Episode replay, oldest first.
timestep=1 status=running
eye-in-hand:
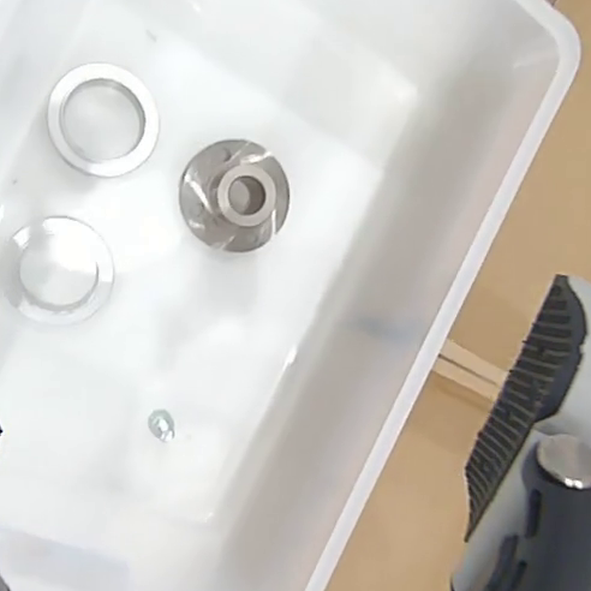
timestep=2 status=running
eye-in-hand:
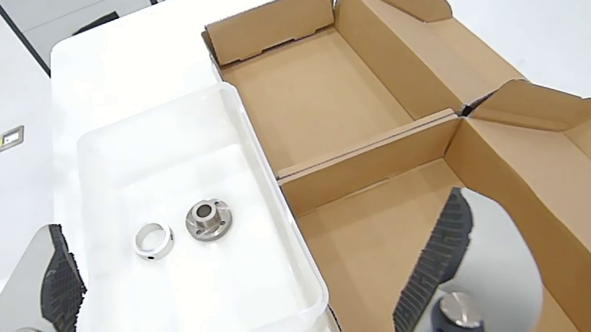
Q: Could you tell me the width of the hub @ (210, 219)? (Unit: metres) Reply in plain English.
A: A gripper closing on the hub @ (210, 219) needs an opening of about 0.056 m.
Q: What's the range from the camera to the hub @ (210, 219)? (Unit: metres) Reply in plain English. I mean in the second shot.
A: The hub @ (210, 219) appears at a camera distance of 0.438 m.
